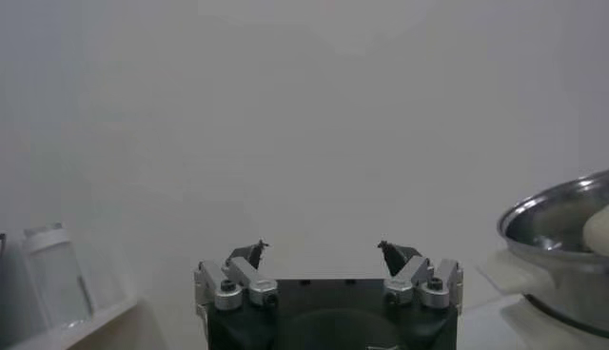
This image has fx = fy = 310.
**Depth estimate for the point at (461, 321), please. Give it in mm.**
590 millimetres

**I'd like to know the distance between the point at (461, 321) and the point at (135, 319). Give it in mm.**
654 millimetres

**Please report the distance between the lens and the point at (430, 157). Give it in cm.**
62.0 centimetres

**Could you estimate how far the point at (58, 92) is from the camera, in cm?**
63.1 centimetres

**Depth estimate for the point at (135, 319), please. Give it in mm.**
649 millimetres

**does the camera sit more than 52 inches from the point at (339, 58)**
no

